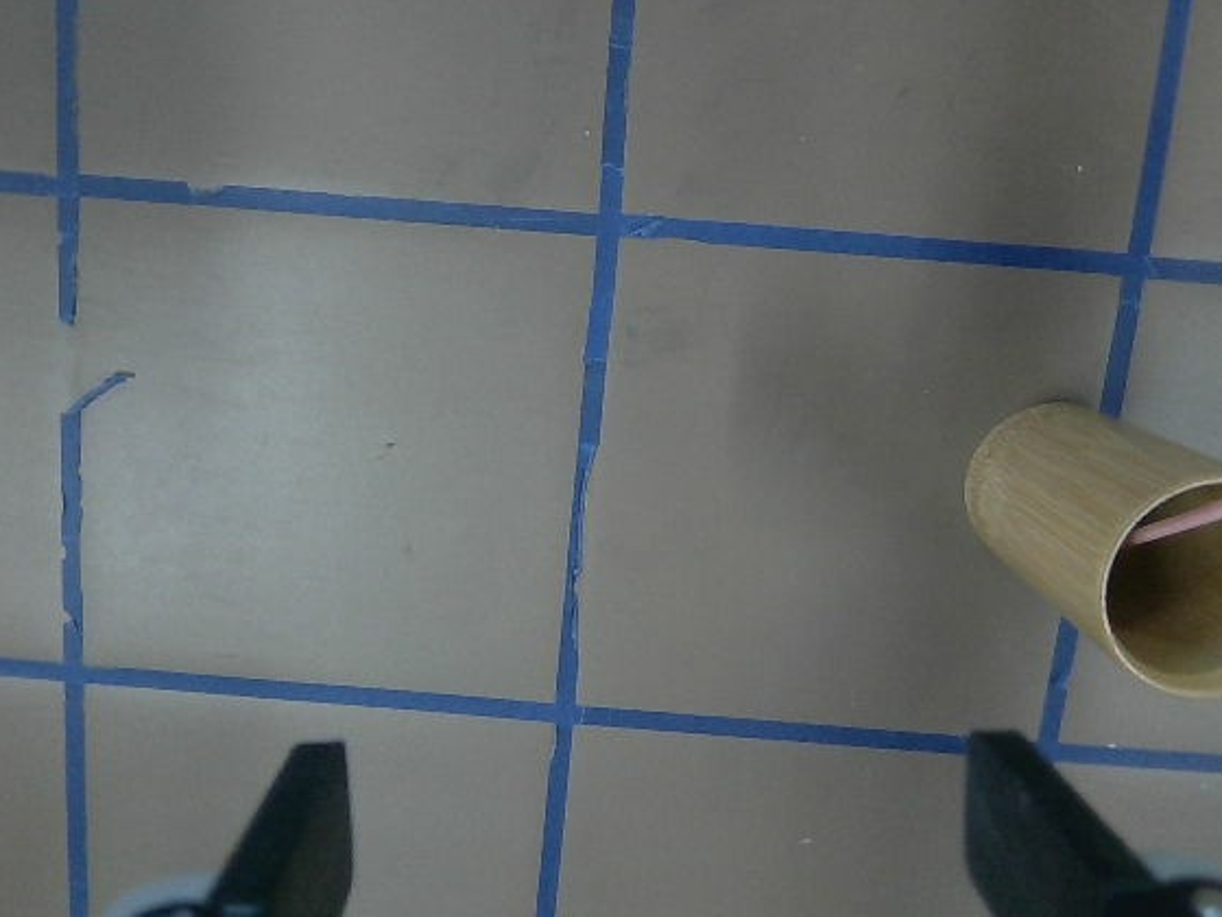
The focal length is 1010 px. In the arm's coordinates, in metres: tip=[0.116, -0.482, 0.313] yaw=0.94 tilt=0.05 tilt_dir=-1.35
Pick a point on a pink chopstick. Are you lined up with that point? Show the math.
Pink chopstick: at (1161, 529)
Spot straight below the gripper: (625, 431)
Error right in the picture ≈ 0.205 m
Error up in the picture ≈ -0.026 m
Picture right, in the arm's axes = (cos(yaw), sin(yaw)) = (cos(0.94), sin(0.94)) = (0.590, 0.808)
Picture up, in the arm's axes = (-sin(yaw), cos(yaw)) = (-0.808, 0.590)
Move = error right × picture right + error up × picture up = 0.205 × (0.590, 0.808) + (-0.026) × (-0.808, 0.590) = (0.142, 0.150) m
New position = tip + move = (0.116, -0.482) + (0.142, 0.150) = (0.258, -0.332) m
Distance to move = √(0.142² + 0.150²) = 0.207 m
Lined up (within 0.02 m)? 0.207 ≥ 0.02, so no
